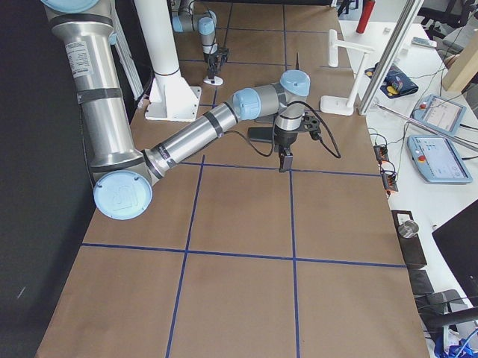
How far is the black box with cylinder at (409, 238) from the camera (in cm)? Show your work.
Real size ≈ 22.2 cm
Endpoints: (403, 210), (415, 265)
Apparent size = √((415 − 403)² + (265 − 210)²) = 56 px
Focal length ≈ 280 px
Depth = focal length × real size / apparent size = 280 × 22.2 / 56 = 111.0 cm
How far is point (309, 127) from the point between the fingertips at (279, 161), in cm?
17.3
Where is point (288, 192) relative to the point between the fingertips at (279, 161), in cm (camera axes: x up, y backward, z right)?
-11.8, -23.1, 7.2
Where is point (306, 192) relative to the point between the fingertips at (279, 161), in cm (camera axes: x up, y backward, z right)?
-12.2, -23.4, 14.9
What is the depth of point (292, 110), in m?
0.724
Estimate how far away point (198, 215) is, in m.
1.109
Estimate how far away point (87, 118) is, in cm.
58.2
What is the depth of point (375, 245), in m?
1.036
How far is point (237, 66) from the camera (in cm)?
169.4
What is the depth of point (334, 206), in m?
1.133
